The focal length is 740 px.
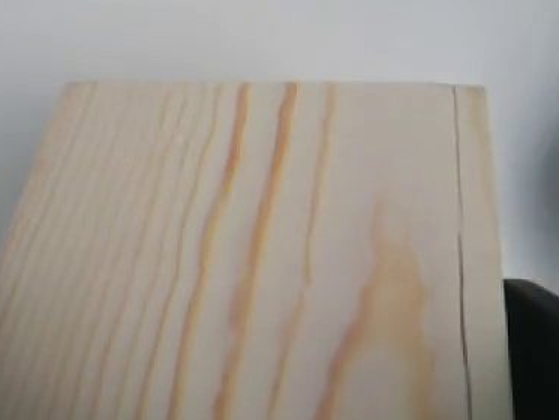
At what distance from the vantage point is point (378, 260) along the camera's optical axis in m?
0.109

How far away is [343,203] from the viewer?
0.373 feet

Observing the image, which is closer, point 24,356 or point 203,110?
point 24,356

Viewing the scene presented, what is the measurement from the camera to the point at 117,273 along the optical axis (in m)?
0.109

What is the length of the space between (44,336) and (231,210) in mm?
33

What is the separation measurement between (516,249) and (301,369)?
127 mm

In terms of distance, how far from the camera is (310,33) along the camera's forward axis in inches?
8.28

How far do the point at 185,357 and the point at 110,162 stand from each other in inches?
1.42

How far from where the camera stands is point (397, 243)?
4.34 inches

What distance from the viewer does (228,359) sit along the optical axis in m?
0.104

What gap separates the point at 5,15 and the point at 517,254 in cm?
15.8

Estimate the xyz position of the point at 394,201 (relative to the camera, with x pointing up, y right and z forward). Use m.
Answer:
(0.001, 0.017, 0.114)

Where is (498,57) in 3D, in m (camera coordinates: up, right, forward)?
(0.044, 0.062, 0.216)

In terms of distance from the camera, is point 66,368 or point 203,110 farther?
point 203,110

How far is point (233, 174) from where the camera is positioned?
0.387 ft

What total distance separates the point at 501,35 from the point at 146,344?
155 millimetres

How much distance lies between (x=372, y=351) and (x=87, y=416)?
4.0 cm

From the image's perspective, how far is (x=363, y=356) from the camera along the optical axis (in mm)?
103

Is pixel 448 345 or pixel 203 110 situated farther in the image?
pixel 203 110

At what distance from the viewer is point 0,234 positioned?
198 millimetres

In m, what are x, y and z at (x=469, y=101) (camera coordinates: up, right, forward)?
(0.018, 0.031, 0.124)
